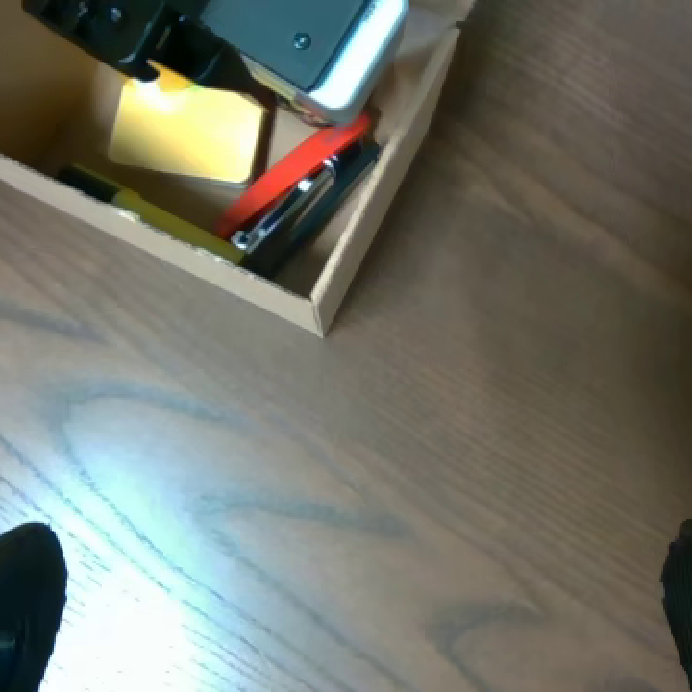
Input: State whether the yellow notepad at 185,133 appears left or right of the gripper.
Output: left
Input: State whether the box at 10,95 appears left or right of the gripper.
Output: left
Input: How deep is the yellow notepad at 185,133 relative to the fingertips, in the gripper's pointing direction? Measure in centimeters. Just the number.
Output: 28.0
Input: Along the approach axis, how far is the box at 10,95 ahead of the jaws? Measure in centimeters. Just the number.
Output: 25.0
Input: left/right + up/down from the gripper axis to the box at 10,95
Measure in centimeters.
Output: 17.0 to the left and 5.6 up
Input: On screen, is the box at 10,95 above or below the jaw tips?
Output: above
